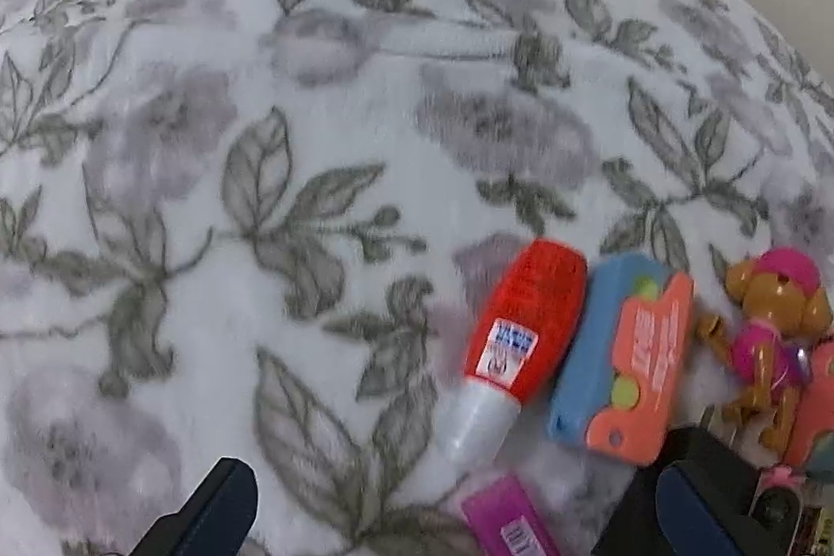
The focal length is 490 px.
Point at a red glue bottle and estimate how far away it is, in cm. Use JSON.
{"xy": [527, 323], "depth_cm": 14.1}
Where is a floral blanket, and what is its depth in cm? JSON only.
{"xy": [214, 130], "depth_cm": 15.3}
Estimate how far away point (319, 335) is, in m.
0.146
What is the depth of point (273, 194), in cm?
15.3
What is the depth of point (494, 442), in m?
0.137
